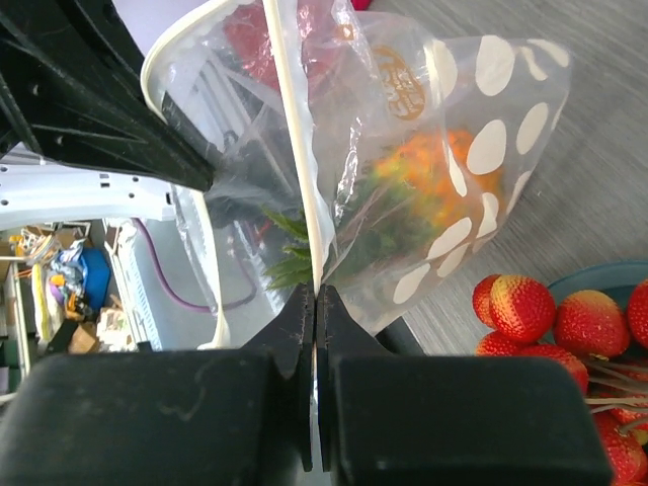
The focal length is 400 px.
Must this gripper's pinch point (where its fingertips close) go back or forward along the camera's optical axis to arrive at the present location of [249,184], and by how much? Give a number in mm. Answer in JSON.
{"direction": "forward", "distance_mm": 59}

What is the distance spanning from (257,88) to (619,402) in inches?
8.76

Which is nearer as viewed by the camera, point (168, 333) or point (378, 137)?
point (378, 137)

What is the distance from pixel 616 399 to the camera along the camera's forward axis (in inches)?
7.39

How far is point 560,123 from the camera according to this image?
1.024 ft

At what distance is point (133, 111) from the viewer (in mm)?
170

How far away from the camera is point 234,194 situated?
0.213 meters

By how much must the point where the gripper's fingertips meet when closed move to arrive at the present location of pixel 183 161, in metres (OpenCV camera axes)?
(-0.065, -0.057, 0.040)

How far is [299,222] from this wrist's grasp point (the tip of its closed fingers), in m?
0.069

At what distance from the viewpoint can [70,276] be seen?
3.088 metres

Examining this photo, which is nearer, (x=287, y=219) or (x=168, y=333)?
(x=287, y=219)

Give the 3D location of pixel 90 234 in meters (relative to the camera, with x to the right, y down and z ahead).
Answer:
(-2.089, -0.072, 3.496)

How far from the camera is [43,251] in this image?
11.102 feet

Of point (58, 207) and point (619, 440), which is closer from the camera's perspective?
point (619, 440)

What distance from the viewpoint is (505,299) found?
224 mm

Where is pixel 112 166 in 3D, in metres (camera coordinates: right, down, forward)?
(-0.107, -0.038, 0.197)

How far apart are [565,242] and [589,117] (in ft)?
0.316

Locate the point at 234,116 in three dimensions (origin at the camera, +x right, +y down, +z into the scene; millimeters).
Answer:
(-42, -58, 183)

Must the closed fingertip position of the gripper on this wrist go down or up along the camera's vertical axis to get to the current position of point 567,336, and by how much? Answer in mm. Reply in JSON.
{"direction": "down", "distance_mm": 33}

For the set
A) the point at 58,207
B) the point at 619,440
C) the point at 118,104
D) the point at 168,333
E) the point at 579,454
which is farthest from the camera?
the point at 168,333

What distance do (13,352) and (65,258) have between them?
3.086ft

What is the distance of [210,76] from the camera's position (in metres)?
0.169

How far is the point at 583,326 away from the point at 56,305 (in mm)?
3712

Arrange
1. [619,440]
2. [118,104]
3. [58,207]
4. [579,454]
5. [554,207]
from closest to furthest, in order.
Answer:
1. [579,454]
2. [118,104]
3. [619,440]
4. [554,207]
5. [58,207]

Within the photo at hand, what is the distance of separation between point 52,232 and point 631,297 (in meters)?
4.248

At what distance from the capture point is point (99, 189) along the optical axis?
0.404 metres

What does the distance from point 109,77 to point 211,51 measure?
44 mm
